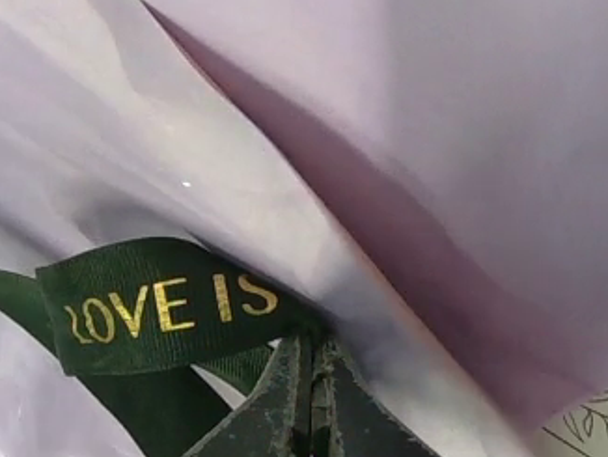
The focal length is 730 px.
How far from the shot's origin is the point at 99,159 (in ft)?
0.504

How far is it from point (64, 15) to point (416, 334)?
9.0 cm

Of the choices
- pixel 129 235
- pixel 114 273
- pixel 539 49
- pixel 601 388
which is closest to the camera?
pixel 539 49

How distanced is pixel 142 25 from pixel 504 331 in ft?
0.279

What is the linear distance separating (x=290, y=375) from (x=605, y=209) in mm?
53

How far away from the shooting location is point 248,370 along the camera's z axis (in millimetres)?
147

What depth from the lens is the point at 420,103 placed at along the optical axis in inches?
4.43

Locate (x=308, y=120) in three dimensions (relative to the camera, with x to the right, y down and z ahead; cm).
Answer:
(0.1, -1.8, 12.6)

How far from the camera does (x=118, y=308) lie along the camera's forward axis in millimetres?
143

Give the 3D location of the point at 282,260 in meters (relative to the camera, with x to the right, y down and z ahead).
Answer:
(-0.004, 0.006, 0.134)

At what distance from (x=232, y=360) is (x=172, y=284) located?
0.021 meters

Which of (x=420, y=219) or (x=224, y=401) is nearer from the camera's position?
(x=420, y=219)

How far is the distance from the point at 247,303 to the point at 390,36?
0.057 metres

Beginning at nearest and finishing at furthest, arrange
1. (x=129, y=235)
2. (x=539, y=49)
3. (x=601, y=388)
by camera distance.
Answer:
(x=539, y=49) < (x=601, y=388) < (x=129, y=235)

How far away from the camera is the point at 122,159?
149 mm

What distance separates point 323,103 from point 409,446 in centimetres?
6.1

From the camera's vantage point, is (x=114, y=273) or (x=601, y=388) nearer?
(x=601, y=388)

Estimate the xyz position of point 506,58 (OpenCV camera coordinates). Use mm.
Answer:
(28, -23, 100)

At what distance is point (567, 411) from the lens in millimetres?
127

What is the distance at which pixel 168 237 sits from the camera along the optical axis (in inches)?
5.64

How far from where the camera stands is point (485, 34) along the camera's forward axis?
10.0cm

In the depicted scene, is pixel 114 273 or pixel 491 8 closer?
pixel 491 8

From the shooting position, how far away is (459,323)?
0.129 meters
